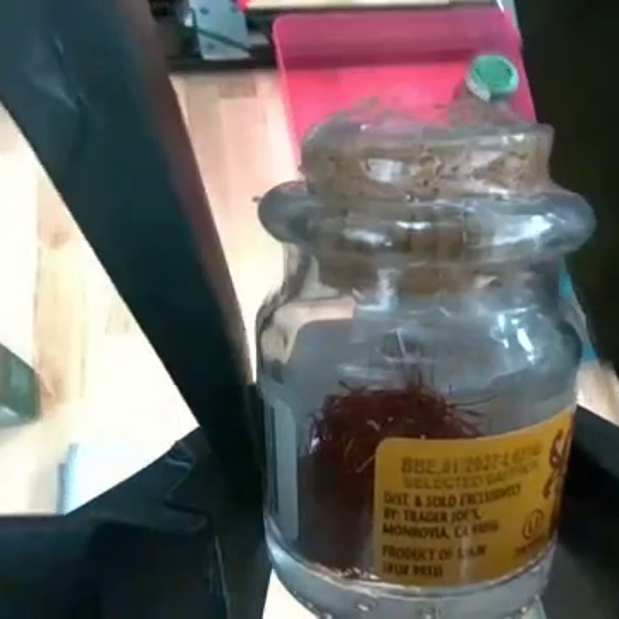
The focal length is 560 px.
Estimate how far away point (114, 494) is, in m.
0.062
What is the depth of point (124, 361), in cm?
45.4
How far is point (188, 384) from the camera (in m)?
0.064
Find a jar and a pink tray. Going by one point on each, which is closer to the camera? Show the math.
Jar: pixel (418, 341), depth ~ 5.8 cm
Pink tray: pixel (389, 54), depth ~ 61.3 cm
Comparison: 5.8 < 61.3
Answer: jar
